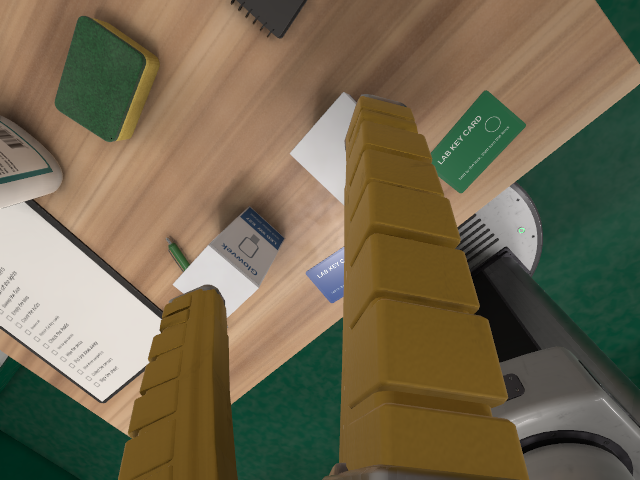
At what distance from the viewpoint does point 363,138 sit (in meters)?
0.079

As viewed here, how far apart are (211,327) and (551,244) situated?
1.468 m

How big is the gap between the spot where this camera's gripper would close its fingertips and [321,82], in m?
0.248

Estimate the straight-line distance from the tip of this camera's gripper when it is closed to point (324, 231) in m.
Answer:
0.245

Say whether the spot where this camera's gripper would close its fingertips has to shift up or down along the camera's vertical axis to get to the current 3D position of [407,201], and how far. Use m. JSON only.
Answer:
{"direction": "up", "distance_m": 0.020}

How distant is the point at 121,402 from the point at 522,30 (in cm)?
70.6

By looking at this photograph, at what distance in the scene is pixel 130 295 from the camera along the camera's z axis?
445mm

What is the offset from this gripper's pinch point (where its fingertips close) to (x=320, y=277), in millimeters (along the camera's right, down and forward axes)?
(-3, 33, 267)

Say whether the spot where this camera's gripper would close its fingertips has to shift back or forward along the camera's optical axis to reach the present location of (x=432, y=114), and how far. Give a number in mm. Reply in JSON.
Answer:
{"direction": "forward", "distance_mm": 185}

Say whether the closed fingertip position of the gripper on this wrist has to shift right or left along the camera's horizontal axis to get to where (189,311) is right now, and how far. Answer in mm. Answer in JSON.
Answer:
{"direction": "left", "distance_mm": 55}

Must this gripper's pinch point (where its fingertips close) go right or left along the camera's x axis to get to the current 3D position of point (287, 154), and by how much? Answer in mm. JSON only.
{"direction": "left", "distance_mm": 38}

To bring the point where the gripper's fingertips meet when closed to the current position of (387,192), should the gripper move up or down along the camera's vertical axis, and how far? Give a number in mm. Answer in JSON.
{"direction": "up", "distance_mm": 21}

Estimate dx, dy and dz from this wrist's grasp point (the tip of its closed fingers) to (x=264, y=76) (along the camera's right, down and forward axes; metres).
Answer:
(-0.058, -0.173, 0.188)

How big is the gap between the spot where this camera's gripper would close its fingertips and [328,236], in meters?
0.247

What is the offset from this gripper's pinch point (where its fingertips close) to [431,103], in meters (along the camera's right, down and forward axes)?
(0.104, -0.144, 0.181)

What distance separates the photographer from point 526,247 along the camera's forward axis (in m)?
1.030

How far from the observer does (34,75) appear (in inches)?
13.89

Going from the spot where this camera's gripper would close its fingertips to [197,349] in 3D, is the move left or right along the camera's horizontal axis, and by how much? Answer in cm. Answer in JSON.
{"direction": "left", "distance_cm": 4.5}

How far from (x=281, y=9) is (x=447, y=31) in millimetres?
149

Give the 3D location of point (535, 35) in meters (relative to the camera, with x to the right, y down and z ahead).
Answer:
(0.188, -0.179, 0.293)
